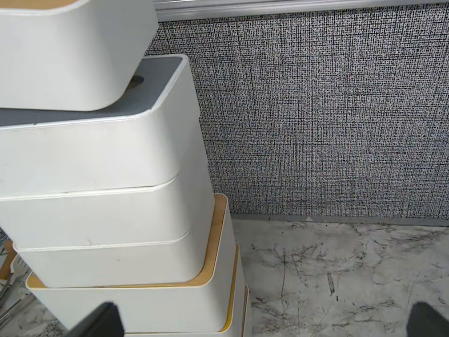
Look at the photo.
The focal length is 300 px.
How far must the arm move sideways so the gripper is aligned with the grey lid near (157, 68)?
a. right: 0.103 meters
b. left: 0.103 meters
b
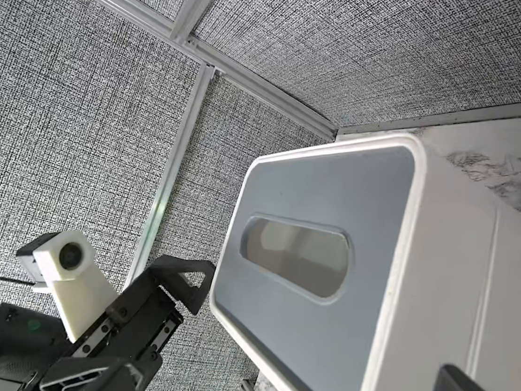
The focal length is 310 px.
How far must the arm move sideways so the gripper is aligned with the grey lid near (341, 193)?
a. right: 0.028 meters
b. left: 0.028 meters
a
